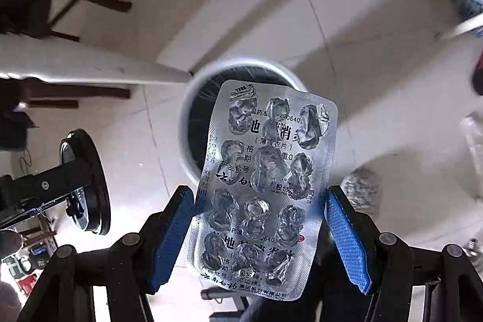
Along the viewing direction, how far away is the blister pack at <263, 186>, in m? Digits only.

0.104

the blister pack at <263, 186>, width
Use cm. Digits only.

5.7

